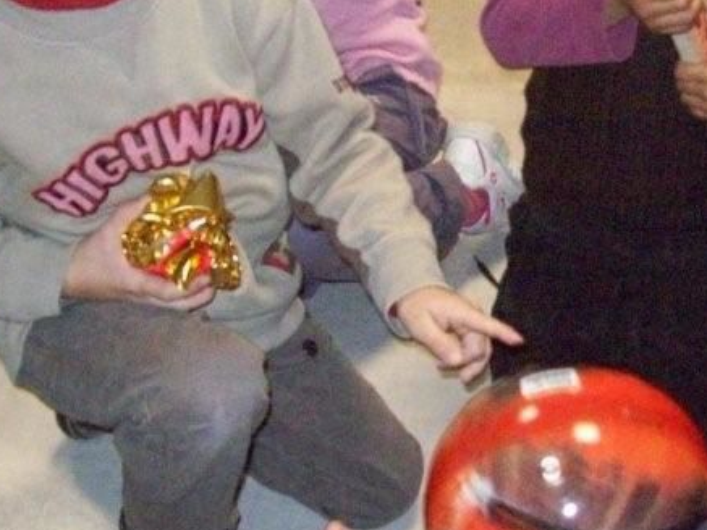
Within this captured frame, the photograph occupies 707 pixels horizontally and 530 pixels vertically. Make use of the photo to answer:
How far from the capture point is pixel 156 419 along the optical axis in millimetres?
1452

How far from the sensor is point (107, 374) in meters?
1.47

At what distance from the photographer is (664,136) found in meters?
1.67

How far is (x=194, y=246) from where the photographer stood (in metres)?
1.44

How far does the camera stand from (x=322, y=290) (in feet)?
6.89

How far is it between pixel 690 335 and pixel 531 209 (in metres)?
0.26

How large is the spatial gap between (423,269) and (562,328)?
39 centimetres

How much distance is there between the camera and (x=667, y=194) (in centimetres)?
170

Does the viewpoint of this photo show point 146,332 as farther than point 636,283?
No

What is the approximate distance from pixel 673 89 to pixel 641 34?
77 mm

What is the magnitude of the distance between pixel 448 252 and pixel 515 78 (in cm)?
56

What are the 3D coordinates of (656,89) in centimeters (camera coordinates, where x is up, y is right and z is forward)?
(21, 36, 165)

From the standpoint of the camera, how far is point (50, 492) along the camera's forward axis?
179 centimetres

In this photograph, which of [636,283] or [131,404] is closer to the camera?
[131,404]

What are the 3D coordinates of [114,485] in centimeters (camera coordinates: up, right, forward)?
(-28, -30, 178)

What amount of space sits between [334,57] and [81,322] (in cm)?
41

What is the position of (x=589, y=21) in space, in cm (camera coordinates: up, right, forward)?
(27, 27, 156)

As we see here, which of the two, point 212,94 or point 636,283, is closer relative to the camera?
point 212,94

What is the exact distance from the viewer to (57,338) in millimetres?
1513

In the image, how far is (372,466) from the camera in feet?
5.51

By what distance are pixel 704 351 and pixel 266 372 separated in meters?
0.56
